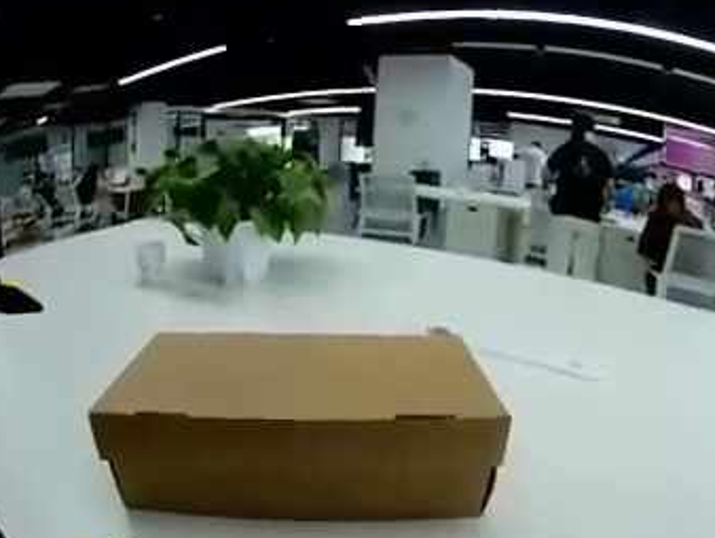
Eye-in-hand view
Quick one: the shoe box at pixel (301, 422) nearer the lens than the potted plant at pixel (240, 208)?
yes
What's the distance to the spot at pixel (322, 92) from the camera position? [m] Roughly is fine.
5.81 metres
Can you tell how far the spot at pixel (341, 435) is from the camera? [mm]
274 millimetres
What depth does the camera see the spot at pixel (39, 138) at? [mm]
5121 millimetres
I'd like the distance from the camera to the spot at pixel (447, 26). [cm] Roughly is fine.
469 centimetres
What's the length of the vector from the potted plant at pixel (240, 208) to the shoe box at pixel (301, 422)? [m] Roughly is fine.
0.61 metres
